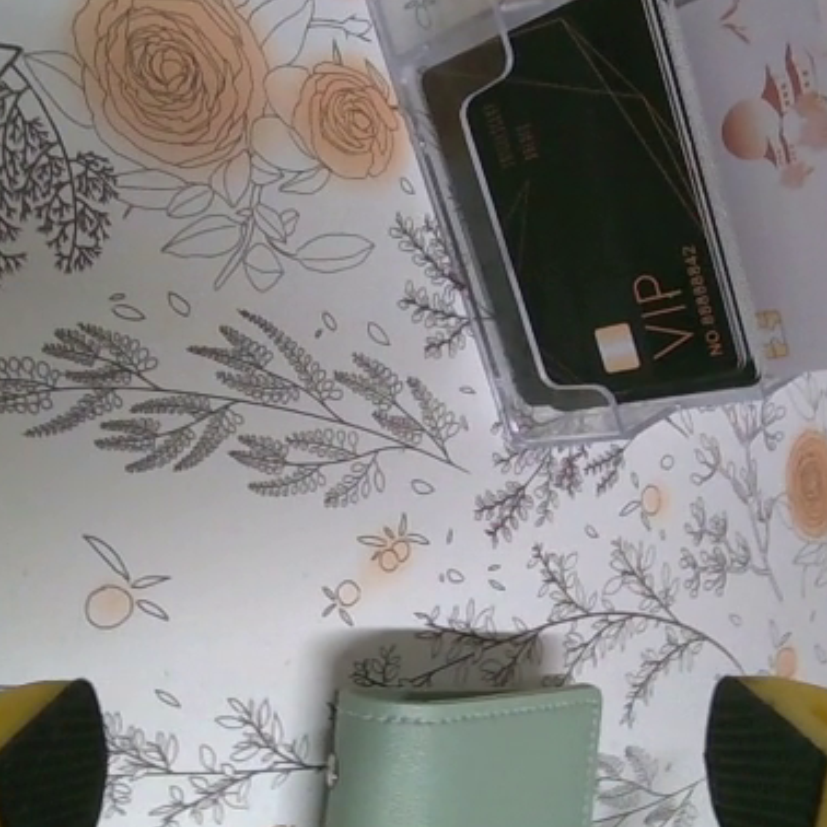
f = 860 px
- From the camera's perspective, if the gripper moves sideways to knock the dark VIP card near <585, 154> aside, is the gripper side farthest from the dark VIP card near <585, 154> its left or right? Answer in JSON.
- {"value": "left"}
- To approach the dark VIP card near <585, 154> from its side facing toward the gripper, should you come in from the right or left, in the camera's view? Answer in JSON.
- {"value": "left"}
